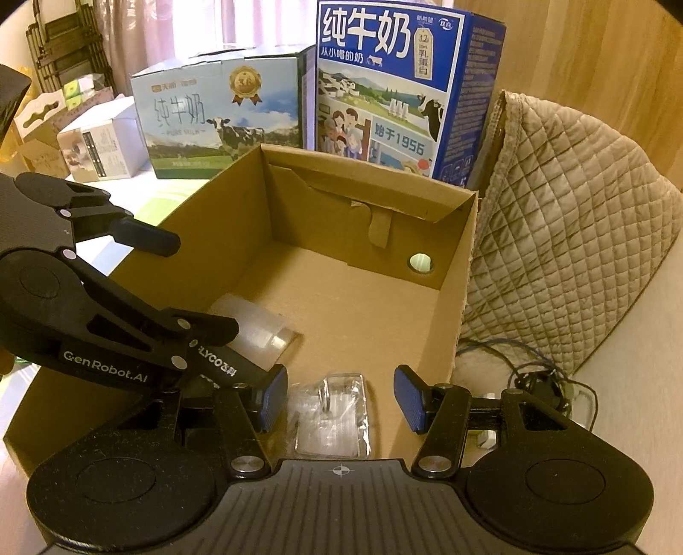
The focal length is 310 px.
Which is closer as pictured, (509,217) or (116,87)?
(509,217)

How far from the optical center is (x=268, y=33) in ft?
3.184

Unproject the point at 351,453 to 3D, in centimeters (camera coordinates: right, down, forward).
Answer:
(0.7, 11.3, 21.1)

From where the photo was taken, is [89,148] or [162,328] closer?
[162,328]

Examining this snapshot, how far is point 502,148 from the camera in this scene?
0.355 metres

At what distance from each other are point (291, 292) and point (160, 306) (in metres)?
0.139

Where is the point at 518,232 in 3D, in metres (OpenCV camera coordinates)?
(0.274, -0.099, 0.435)

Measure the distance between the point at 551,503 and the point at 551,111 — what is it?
0.460m

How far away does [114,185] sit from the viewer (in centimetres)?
46.9

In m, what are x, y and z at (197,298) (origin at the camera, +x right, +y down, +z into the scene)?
(-0.132, 0.002, 0.275)

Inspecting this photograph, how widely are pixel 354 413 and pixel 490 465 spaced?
0.183 meters

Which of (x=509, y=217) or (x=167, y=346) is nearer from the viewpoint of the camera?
(x=167, y=346)

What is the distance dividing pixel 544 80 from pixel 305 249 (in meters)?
0.417

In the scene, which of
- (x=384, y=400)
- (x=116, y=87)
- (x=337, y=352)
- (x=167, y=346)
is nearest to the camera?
(x=167, y=346)

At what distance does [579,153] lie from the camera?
1.075ft

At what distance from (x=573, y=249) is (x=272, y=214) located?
47.1cm

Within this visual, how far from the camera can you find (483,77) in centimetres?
26.5

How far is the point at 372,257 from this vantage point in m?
0.335

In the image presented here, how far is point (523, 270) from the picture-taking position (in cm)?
48.2

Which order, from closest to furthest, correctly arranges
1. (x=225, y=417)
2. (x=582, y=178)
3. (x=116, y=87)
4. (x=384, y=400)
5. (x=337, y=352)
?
(x=225, y=417), (x=384, y=400), (x=337, y=352), (x=582, y=178), (x=116, y=87)

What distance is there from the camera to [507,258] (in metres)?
0.469

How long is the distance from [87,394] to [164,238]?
12.8 cm

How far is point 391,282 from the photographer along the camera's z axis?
1.125 feet
